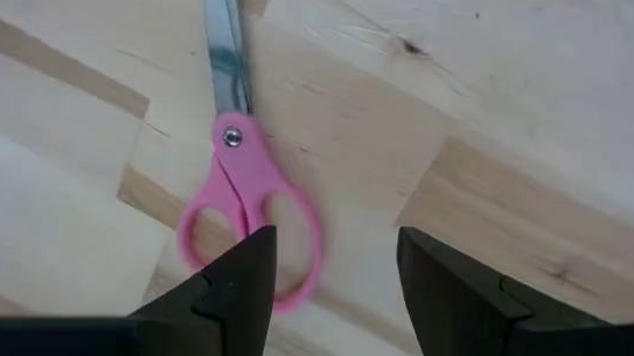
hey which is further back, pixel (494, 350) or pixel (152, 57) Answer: pixel (152, 57)
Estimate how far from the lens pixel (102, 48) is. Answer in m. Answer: approximately 0.136 m
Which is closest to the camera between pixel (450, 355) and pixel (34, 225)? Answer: pixel (450, 355)
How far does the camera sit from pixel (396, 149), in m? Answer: approximately 0.132 m
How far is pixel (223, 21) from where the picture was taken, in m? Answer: approximately 0.128 m
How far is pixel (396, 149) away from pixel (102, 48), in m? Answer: approximately 0.113 m
